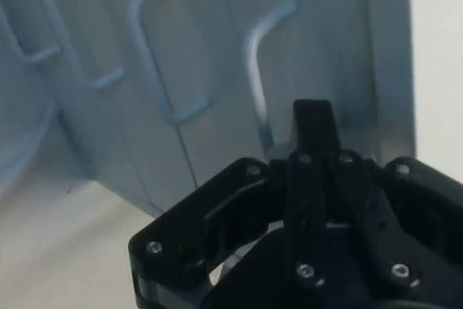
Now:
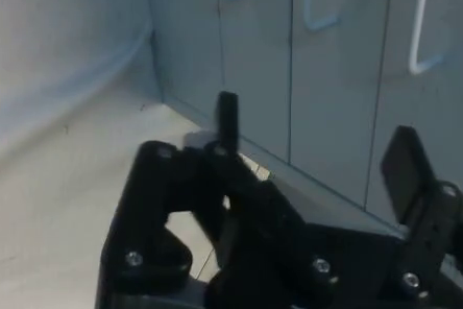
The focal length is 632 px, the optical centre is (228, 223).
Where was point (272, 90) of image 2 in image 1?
[176, 169]
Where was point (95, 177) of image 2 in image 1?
[33, 273]
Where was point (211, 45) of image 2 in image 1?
[110, 125]
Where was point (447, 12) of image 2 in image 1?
[306, 92]
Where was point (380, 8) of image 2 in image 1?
[241, 89]
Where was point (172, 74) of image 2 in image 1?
[89, 152]
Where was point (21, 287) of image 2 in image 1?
out of view
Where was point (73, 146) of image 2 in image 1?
out of view
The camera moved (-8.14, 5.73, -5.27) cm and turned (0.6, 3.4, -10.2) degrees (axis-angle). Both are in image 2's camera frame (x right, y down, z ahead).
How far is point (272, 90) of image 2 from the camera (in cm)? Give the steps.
Match in image 1: (176, 169)
Lens distortion: small
With the camera's turn undone = (176, 169) rotated by (-0.6, -3.4, 10.2) degrees = (148, 164)
Shift in x = 148 - 272 = -124 px
Pixels from centre = 148 - 228 = -80 px
Depth = (focal length * move right - pixels from centre * move ahead) / shift = (632 * (-8.14) - (-80) * (-5.27)) / (-124) = (-5144.48 - 421.6) / (-124) = -5566.08 / (-124) = 44.9 cm
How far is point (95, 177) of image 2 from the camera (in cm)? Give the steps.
Match in image 1: (33, 273)
Lens distortion: small
With the camera's turn undone = (33, 273) rotated by (-0.6, -3.4, 10.2) degrees = (-15, 241)
Shift in x = -15 - 95 = -110 px
Pixels from centre = -15 - 228 = -243 px
Depth = (focal length * move right - pixels from centre * move ahead) / shift = (632 * (-8.14) - (-243) * (-5.27)) / (-110) = (-5144.48 - 1280.61) / (-110) = -6425.09 / (-110) = 58.4 cm
